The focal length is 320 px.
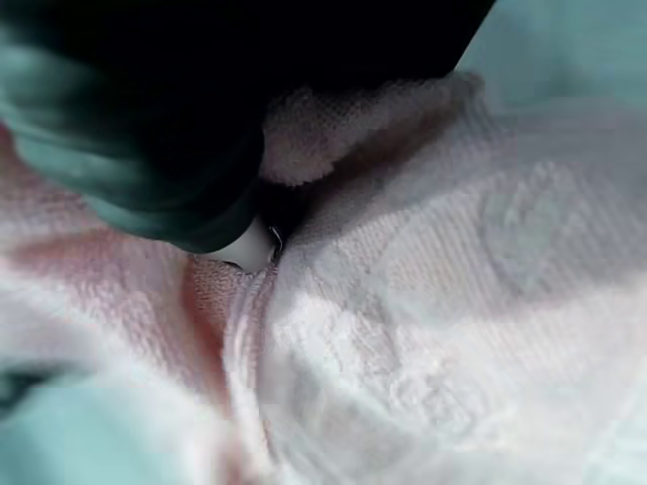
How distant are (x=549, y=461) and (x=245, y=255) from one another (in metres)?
0.186

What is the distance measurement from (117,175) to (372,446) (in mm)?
156

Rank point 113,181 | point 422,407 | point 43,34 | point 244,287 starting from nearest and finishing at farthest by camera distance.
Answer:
point 43,34, point 113,181, point 244,287, point 422,407

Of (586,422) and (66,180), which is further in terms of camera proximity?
(586,422)

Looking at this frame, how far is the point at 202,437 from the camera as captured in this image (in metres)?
0.137

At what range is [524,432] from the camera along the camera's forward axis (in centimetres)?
15.5

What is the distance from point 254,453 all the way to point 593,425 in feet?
0.517

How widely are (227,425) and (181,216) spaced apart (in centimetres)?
9.2

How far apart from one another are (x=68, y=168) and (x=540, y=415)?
20.3 centimetres

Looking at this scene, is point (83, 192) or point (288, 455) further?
point (288, 455)

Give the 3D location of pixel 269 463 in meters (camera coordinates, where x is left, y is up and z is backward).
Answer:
(0.018, -0.093, -0.145)

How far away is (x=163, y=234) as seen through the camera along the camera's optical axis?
70 mm

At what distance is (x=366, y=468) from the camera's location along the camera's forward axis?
161 mm

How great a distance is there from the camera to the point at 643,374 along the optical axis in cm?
9.5

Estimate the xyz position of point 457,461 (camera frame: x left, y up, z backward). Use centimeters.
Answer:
(-7.6, -10.4, -16.4)

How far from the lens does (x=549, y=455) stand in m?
0.158

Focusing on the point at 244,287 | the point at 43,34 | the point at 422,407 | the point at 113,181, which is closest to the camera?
the point at 43,34

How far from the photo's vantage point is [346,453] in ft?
0.508

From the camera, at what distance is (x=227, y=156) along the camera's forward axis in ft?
0.220

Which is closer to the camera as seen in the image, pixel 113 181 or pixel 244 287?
pixel 113 181

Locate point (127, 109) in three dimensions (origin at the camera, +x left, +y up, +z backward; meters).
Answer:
(0.035, 0.028, -0.062)

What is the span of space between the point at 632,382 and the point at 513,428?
0.054 metres

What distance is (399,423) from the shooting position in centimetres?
14.8
